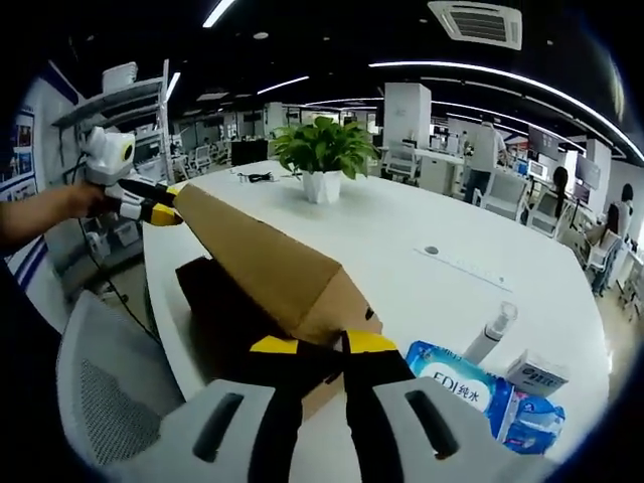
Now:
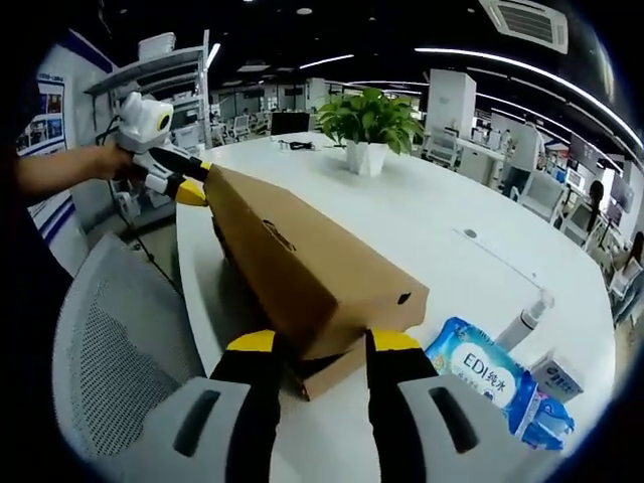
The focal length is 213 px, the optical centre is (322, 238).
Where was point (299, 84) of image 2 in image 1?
[257, 109]
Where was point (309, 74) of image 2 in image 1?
[267, 99]
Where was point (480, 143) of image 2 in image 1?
[438, 150]
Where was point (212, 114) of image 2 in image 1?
[174, 145]
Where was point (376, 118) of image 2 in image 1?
[329, 146]
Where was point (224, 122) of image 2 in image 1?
[186, 153]
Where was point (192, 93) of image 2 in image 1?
[154, 125]
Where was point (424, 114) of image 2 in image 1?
[381, 128]
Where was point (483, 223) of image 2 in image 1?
[444, 237]
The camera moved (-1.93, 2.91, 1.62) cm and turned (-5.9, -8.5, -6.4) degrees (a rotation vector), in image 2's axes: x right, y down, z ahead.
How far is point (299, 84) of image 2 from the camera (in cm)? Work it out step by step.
Same point in image 1: (257, 109)
Lens distortion: too large to triangulate
Depth ≈ 573.0 cm
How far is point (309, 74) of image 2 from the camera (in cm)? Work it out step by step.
Same point in image 1: (267, 99)
Lens distortion: too large to triangulate
Depth ≈ 552.7 cm
